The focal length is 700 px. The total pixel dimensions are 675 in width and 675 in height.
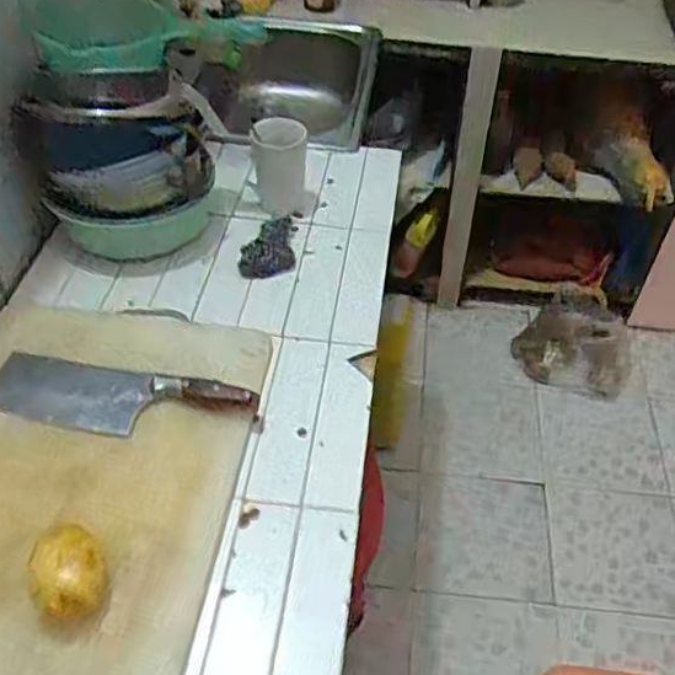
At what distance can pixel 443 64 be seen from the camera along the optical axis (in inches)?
57.77

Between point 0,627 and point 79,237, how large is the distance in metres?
0.51

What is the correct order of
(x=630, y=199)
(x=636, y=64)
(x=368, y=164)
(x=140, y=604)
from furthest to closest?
1. (x=630, y=199)
2. (x=636, y=64)
3. (x=368, y=164)
4. (x=140, y=604)

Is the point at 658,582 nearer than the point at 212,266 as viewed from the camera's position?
No

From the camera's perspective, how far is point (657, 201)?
1720 mm

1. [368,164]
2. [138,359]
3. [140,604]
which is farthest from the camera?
[368,164]

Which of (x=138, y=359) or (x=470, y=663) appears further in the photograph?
(x=470, y=663)

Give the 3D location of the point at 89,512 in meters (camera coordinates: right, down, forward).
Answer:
(-0.242, 0.170, 0.688)

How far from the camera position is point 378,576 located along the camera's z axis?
4.666 feet

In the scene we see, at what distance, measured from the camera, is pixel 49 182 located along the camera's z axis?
0.90 meters

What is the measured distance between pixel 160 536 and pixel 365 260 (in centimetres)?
51.2

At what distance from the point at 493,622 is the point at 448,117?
109.2 cm

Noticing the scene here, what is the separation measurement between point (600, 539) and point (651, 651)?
0.812 ft

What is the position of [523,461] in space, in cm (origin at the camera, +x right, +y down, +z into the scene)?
(44.1, 29.5, 163.3)

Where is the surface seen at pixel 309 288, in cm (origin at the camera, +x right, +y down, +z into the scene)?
(-3.8, -6.6, 95.9)

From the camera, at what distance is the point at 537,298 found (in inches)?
76.65

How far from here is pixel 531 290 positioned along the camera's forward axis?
76.36 inches

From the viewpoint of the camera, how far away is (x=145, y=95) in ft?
2.88

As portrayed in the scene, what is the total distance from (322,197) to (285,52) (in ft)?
1.64

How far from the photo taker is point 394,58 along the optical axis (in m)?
1.48

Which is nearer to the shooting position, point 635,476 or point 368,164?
point 368,164

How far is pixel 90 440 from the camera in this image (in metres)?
0.74

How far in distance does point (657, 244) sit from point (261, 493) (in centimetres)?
147.3
